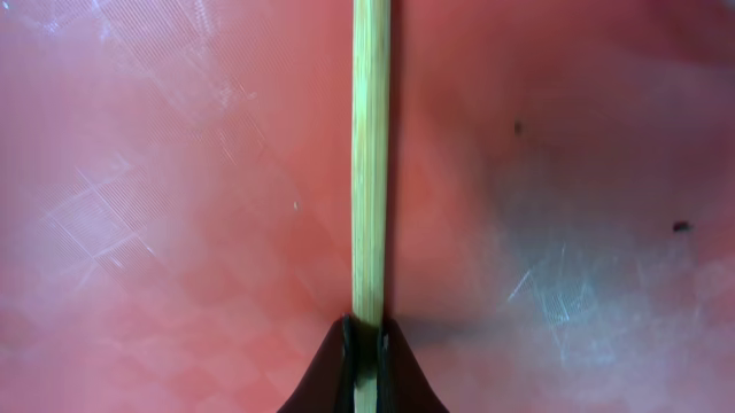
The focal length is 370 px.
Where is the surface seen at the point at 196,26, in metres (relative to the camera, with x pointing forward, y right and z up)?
(0.066, -0.031, 0.032)

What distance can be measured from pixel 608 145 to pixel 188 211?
0.09 metres

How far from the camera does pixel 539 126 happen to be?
0.252 ft

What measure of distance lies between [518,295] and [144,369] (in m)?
0.10

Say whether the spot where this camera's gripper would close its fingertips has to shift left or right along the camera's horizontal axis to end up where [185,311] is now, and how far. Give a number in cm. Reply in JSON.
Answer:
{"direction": "left", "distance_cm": 4.4}

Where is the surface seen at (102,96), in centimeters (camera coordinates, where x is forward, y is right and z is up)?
(7.0, -5.0, 2.1)

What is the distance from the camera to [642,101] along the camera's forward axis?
0.08 meters

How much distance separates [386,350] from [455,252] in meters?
0.03

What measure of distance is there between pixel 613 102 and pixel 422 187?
43 mm

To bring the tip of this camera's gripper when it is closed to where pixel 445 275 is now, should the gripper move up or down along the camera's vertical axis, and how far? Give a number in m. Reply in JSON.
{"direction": "up", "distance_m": 0.017}

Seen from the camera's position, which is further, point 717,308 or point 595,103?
point 717,308

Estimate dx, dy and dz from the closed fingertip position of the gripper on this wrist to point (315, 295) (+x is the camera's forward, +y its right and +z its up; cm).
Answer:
(-0.5, -1.2, 1.2)

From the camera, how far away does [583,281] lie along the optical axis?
0.09m

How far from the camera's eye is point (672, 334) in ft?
0.34

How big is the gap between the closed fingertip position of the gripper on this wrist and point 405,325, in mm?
11

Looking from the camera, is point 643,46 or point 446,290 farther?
point 446,290

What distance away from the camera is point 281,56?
0.07 metres

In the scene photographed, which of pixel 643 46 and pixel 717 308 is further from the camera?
pixel 717 308

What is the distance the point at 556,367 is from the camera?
105 mm

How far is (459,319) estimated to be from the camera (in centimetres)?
9.6

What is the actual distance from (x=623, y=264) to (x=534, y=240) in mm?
26

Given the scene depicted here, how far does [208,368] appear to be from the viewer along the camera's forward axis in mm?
98

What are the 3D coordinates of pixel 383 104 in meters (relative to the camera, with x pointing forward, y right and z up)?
(0.072, 0.003, 0.020)

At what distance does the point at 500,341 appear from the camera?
9.9 cm

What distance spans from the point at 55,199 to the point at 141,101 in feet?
0.10
